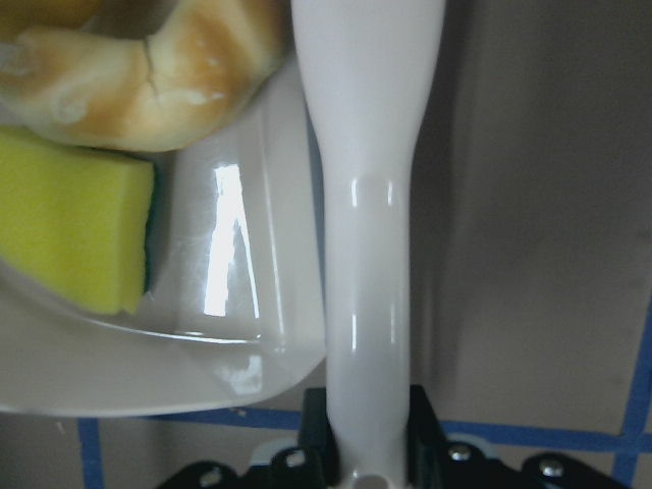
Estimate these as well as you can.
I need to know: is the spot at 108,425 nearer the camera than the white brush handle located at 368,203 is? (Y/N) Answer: N
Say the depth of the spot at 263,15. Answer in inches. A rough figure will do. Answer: Roughly 6 in
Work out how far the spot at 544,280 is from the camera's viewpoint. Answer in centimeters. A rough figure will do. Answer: Roughly 19 cm
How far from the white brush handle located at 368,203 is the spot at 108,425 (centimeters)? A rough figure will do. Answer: Roughly 17 cm
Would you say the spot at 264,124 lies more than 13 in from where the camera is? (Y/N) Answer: N
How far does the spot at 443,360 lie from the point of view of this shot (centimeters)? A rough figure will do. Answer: Roughly 20 cm
